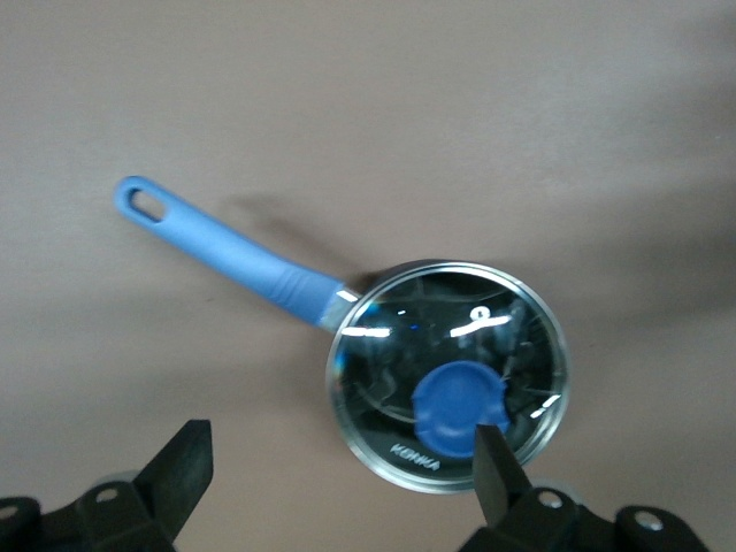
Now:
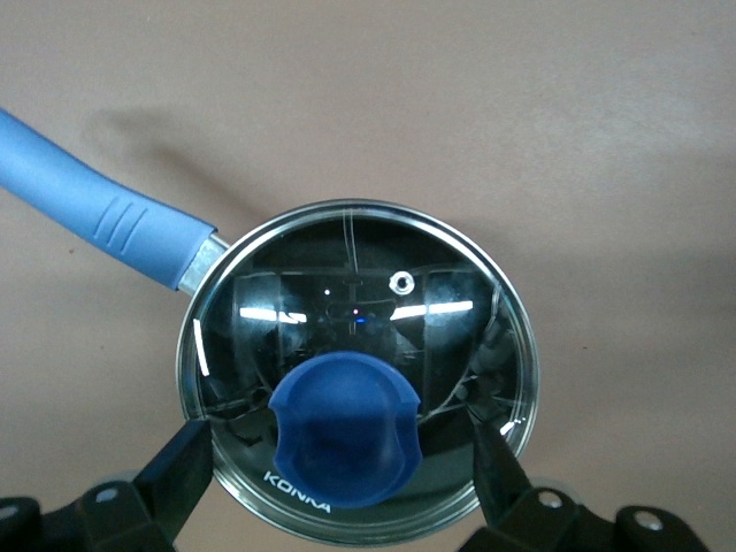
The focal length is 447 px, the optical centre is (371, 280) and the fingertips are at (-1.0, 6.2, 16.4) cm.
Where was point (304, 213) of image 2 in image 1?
[411, 270]
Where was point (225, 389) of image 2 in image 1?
[360, 391]
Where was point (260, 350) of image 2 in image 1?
[384, 363]
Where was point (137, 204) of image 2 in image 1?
[297, 272]
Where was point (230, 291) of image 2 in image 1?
[363, 327]
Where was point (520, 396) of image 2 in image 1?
[555, 385]
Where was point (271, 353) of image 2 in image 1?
[392, 365]
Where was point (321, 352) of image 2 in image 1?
[436, 361]
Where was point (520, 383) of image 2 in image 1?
[559, 374]
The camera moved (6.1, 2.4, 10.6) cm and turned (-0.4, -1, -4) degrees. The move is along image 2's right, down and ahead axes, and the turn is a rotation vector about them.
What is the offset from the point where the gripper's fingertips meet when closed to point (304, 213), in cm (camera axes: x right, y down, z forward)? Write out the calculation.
In image 1: (411, 270)
Lens distortion: small
With the camera's turn undone = (411, 270) rotated by (0.4, 1, 4) degrees = (420, 270)
Shift in x = 420 - 304 = 116 px
Pixels from centre = 420 - 371 = 49 px
Depth = (focal length * move right - pixels from centre * move ahead) / shift = (447 * 6.1 - 49 * 10.6) / 116 = (2726.7 - 519.4) / 116 = 2207.3 / 116 = 19.0 cm
Right of the camera = (x - centre x) * depth / focal length = (304 - 371) * 19.0 / 447 = -2.8 cm
Down from the camera = (y - centre y) * depth / focal length = (213 - 280) * 19.0 / 447 = -2.8 cm
Offset = (right, down, depth) - fingertips = (-2.8, -2.8, 19.0) - (-1.0, 6.2, 16.4) = (-1.8, -9.0, 2.6) cm
Between the fingers? no
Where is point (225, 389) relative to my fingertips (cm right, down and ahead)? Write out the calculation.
In image 1: (360, 391)
Lens distortion: small
With the camera's turn undone = (360, 391) rotated by (0.4, 1, 4) degrees = (360, 387)
Shift in x = 360 - 225 = 135 px
Pixels from centre = 360 - 371 = -11 px
Depth = (focal length * move right - pixels from centre * move ahead) / shift = (447 * 6.1 - (-11) * 10.6) / 135 = (2726.7 - (-116.6)) / 135 = 2843.3 / 135 = 21.1 cm
Right of the camera = (x - centre x) * depth / focal length = (225 - 371) * 21.1 / 447 = -6.9 cm
Down from the camera = (y - centre y) * depth / focal length = (389 - 280) * 21.1 / 447 = 5.1 cm
Offset = (right, down, depth) - fingertips = (-6.9, 5.1, 21.1) - (-1.0, 6.2, 16.4) = (-5.9, -1.1, 4.7) cm
Between the fingers? no
